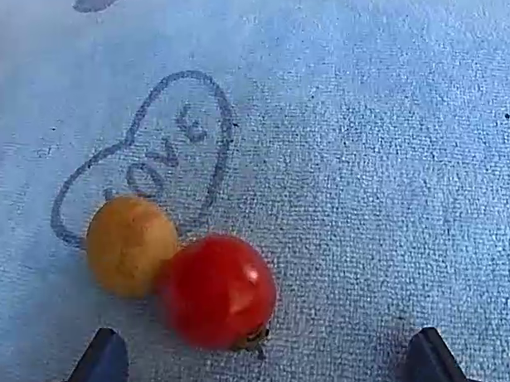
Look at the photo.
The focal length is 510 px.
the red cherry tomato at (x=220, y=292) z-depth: 11.7 centimetres.
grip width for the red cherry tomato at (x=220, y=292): 2.9 centimetres.
